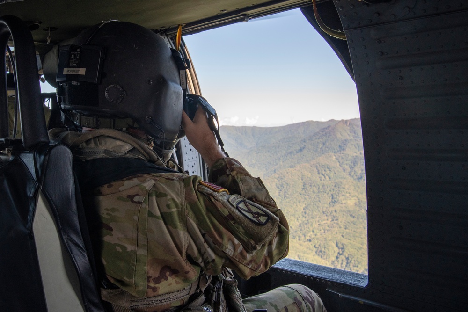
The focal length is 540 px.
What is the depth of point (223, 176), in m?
1.252
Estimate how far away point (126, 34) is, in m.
1.239
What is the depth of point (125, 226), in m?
1.091
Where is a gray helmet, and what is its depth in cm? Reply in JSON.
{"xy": [123, 81], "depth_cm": 121.3}
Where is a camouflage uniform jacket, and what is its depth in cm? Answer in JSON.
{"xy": [180, 222], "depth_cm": 108.2}
